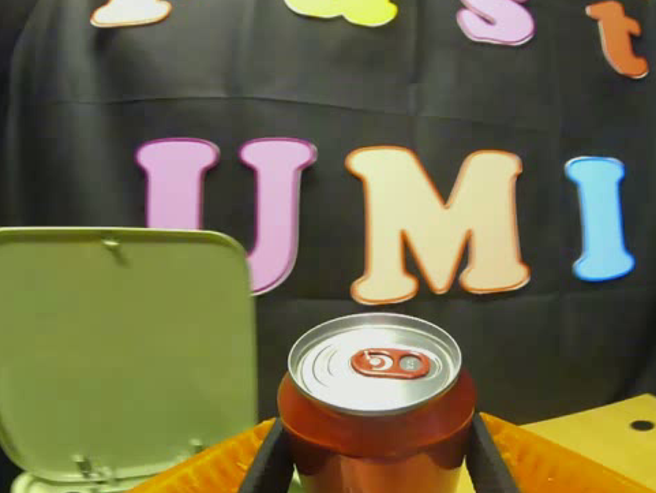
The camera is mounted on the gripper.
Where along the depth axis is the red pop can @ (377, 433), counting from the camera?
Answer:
Roughly 9.9 cm.
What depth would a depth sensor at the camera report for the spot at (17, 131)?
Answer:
Roughly 63.2 cm.
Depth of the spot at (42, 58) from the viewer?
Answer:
Roughly 64.4 cm.
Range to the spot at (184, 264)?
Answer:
Roughly 25.4 cm.
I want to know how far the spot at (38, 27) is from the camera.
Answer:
Roughly 64.1 cm.
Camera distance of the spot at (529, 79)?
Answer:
Roughly 75.3 cm.
